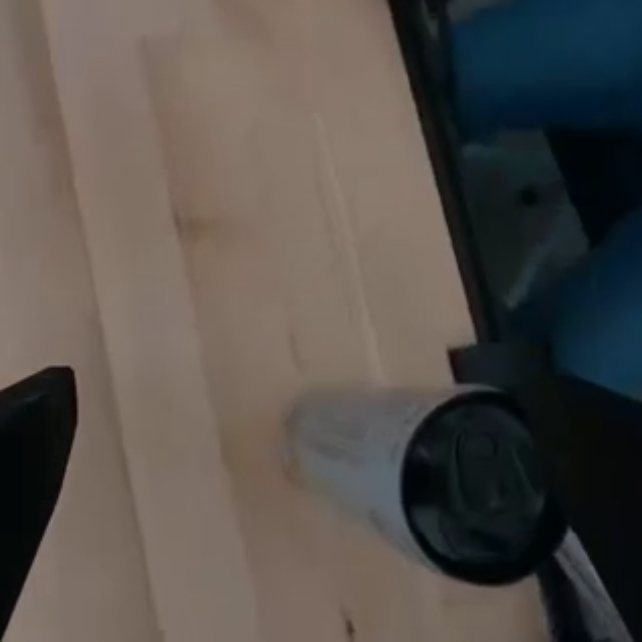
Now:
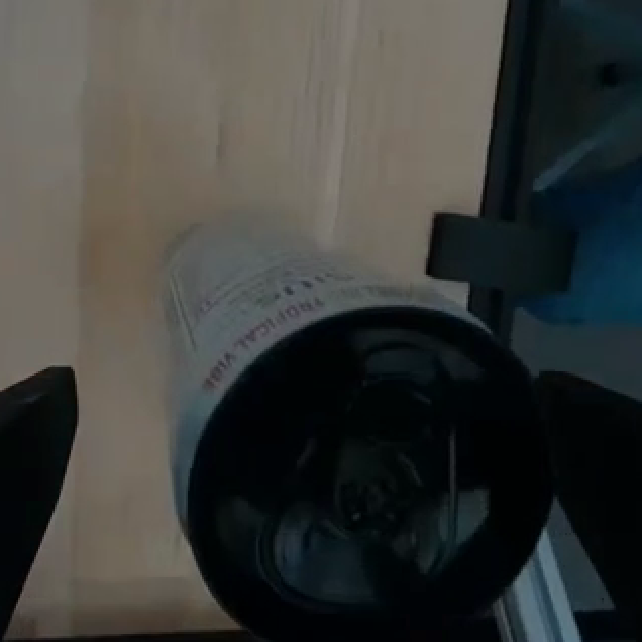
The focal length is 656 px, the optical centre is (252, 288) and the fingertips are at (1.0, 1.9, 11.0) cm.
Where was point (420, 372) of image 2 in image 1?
[485, 424]
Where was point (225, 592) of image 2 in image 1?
[444, 568]
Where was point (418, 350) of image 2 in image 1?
[480, 414]
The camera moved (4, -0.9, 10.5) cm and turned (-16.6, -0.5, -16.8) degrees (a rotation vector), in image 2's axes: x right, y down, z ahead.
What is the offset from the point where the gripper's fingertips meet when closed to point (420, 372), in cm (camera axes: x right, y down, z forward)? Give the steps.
Same point in image 1: (485, 424)
Lens distortion: too large to triangulate
Depth ~ 9.4 cm
Right of the camera = (x - centre x) * depth / focal length = (420 - 252) * 9.4 / 656 = 2.4 cm
Down from the camera = (y - centre y) * depth / focal length = (372 - 288) * 9.4 / 656 = 1.2 cm
From the fingertips = (right, down, depth) - fingertips = (2.4, 1.2, 9.4) - (1.0, 1.9, 11.0) = (1.4, -0.7, -1.6) cm
Between the fingers? maybe
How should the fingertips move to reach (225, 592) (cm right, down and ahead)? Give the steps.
Same point in image 1: (444, 568)
Lens distortion: small
Corrected for the turn = (444, 568) rotated by (16.6, 0.5, 16.8) degrees = (378, 405)
Disparity in y = 405 - 592 = -187 px
Pixels from centre = 405 - 288 = 117 px
Depth = (focal length * move down - pixels from centre * move ahead) / disparity = (656 * (-0.9) - 117 * 10.5) / (-187) = (-590.4 - 1228.5) / (-187) = -1818.9 / (-187) = 9.7 cm
Right of the camera = (x - centre x) * depth / focal length = (225 - 252) * 9.7 / 656 = -0.4 cm
Down from the camera = (y - centre y) * depth / focal length = (592 - 288) * 9.7 / 656 = 4.5 cm
From the fingertips = (right, down, depth) - fingertips = (-0.4, 4.5, 9.7) - (1.0, 1.9, 11.0) = (-1.4, 2.6, -1.3) cm
Between the fingers? no
